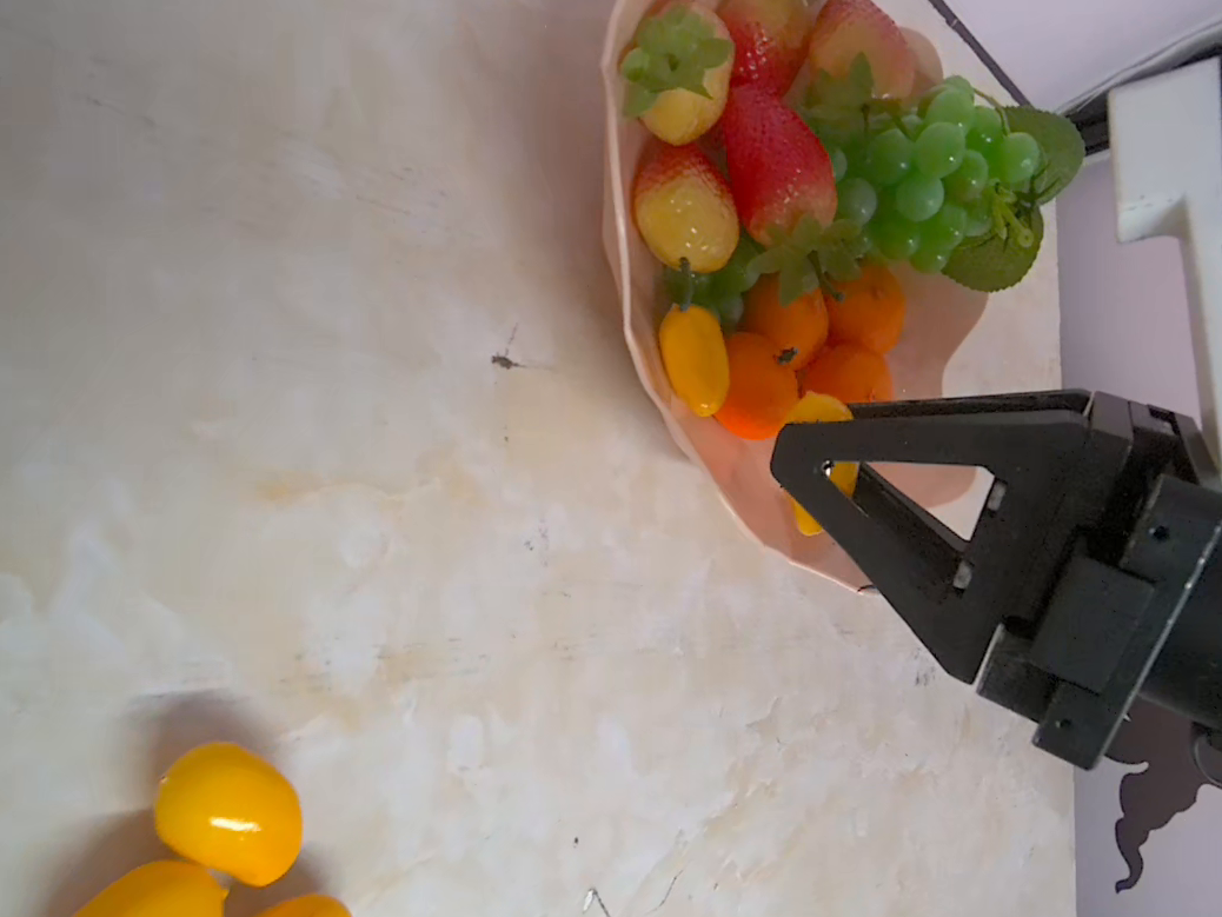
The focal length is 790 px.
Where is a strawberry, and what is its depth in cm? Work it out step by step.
Location: (854, 30)
Opposite edges: (815, 22), (915, 64)
Apparent span = √((915 - 815)² + (64 - 22)²) = 108 px
Real span ≈ 3.9 cm
Depth = focal length · real span / apparent span = 790 · 3.9 / 108 = 28.5 cm
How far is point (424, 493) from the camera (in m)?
0.242
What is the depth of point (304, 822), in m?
0.212
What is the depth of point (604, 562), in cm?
29.4
